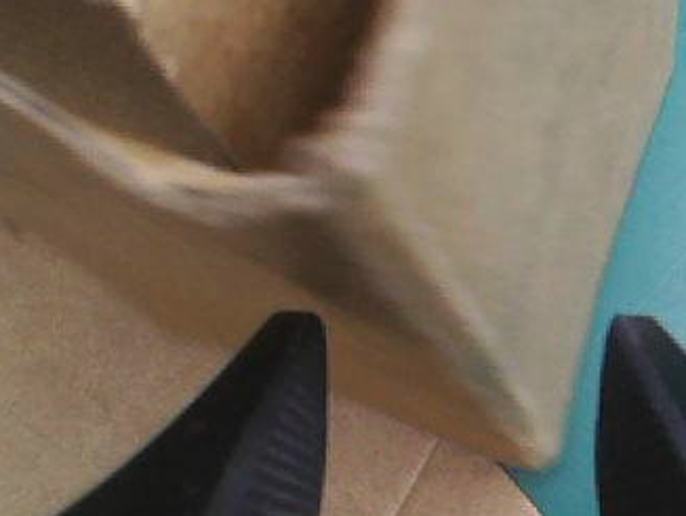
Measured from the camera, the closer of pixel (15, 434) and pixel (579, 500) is pixel (579, 500).
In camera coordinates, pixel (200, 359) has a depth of 26.4 cm.
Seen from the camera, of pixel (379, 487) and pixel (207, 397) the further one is pixel (379, 487).
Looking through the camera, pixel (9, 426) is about 27.2 cm away.
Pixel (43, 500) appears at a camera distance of 26.6 cm.
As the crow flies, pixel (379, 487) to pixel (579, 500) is 4.3 cm.
